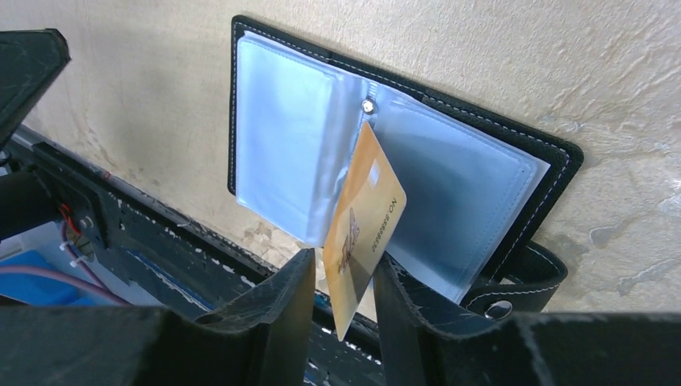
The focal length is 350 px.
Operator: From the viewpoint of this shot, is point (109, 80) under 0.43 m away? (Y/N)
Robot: Y.
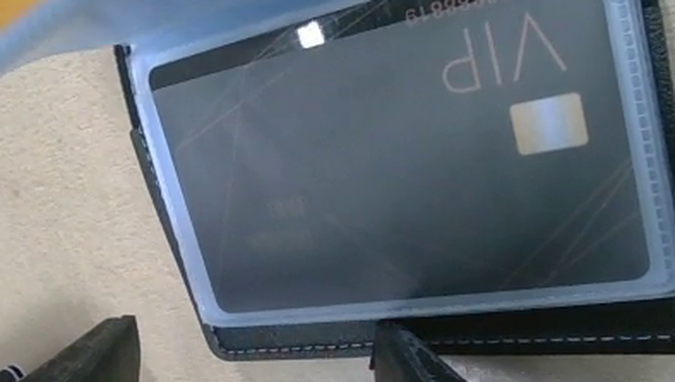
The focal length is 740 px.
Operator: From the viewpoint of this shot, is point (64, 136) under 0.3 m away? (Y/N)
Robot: Y.
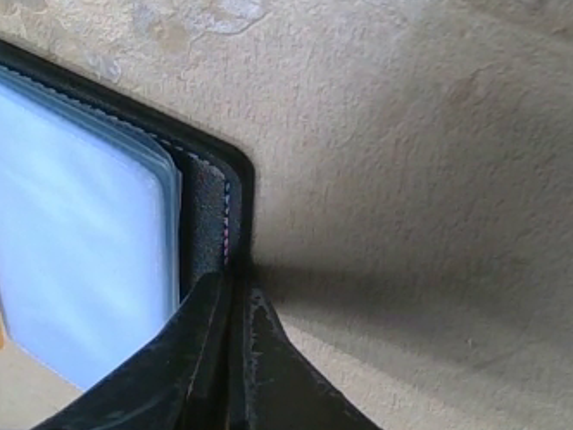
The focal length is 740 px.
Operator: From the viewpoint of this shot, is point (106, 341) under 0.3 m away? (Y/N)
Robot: Y.
